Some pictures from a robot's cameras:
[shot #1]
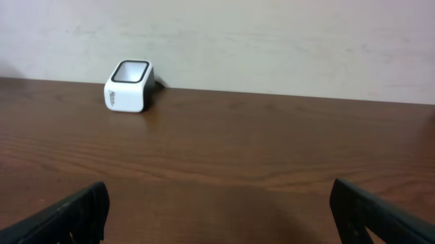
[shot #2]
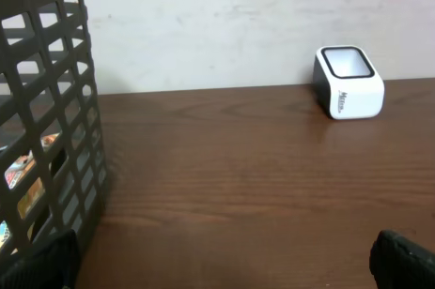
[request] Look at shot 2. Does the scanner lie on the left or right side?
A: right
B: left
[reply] A
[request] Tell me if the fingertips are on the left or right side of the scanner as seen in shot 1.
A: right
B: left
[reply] A
